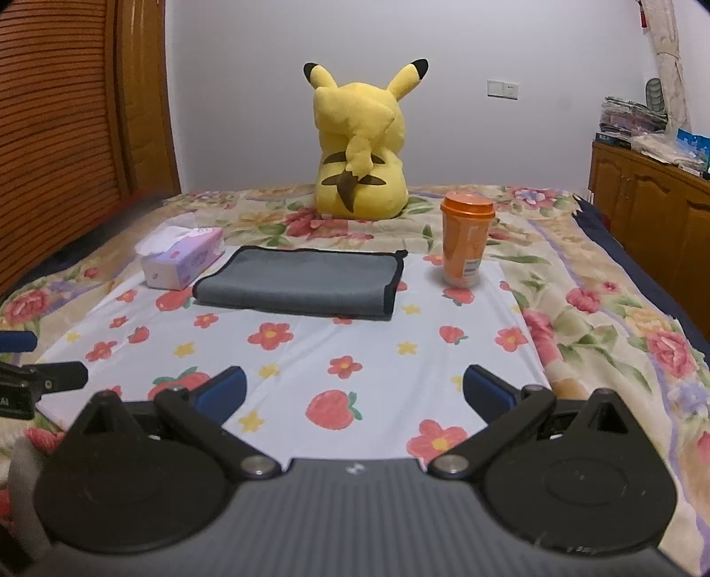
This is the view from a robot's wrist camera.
**depth from camera for the spot at pixel (x=484, y=282)
[1] 1.86 meters
[2] 0.96 meters
[3] 0.49 meters
[4] 3.61 meters**
3

**1 meter: is the spot at pixel (x=201, y=73) farther than that from the camera?
[1] Yes
[2] No**
1

**Which is the more faraway one, the spot at pixel (x=578, y=352) or the spot at pixel (x=144, y=82)?
[1] the spot at pixel (x=144, y=82)
[2] the spot at pixel (x=578, y=352)**
1

**From this vantage point, how far off is the spot at pixel (x=567, y=106)?
[1] 1.29 meters
[2] 2.49 meters**
1

